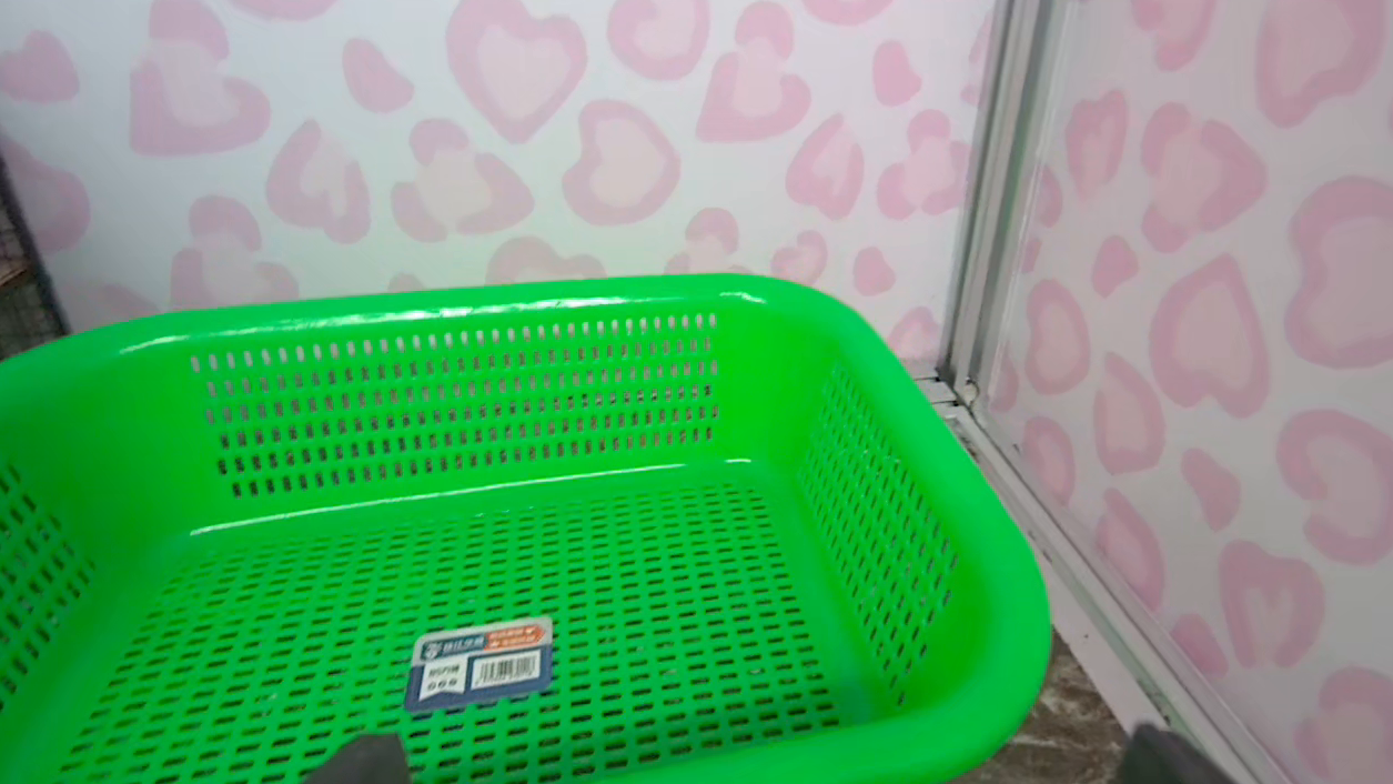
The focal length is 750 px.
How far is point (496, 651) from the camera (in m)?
0.309
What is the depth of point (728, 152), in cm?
46.9
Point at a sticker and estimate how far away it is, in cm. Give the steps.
Pixel: (475, 665)
Endpoints: (410, 675), (551, 654)
Size in the image = sqrt((551 - 410)^2 + (675 - 654)^2) = 143 px
True size ≈ 5.5 cm
Distance = focal length * true size / size in the image = 750 * 5.5 / 143 = 28.8 cm
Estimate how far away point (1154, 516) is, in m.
0.417
